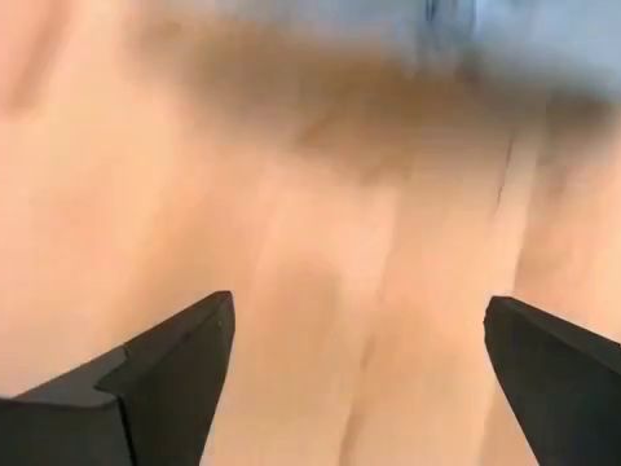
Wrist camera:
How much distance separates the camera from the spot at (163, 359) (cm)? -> 6.9 cm, roughly.
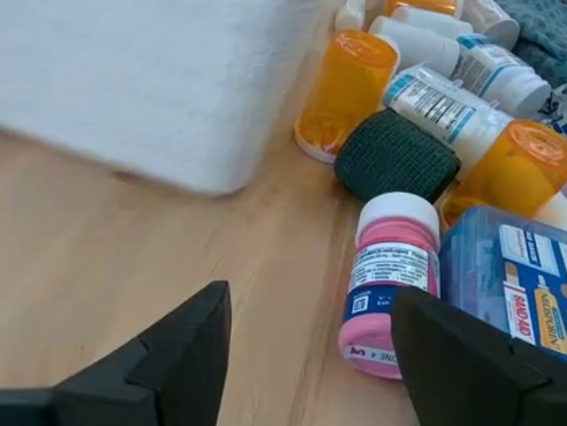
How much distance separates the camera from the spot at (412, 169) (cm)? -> 23.3 cm, roughly.
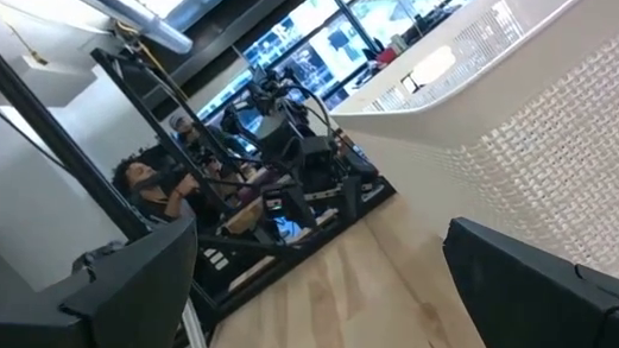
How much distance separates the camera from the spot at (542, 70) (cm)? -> 16.9 cm, roughly.
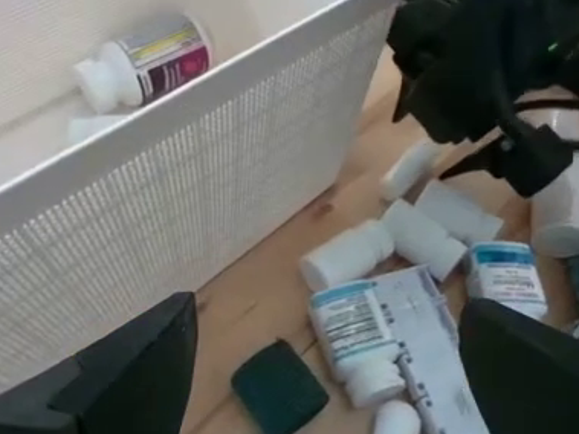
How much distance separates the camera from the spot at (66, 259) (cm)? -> 24.2 cm, roughly.
